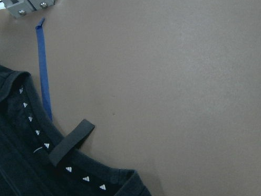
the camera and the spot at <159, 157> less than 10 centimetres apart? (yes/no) No.
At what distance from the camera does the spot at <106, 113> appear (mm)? Depth: 264 millimetres.
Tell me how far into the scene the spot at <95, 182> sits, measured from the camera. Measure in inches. The depth is 9.3 inches.
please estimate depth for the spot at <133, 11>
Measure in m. 0.314 metres, roughly.
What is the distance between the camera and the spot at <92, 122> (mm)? About 264 millimetres from the camera.
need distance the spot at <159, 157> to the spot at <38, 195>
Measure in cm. Approximately 12.1 centimetres.
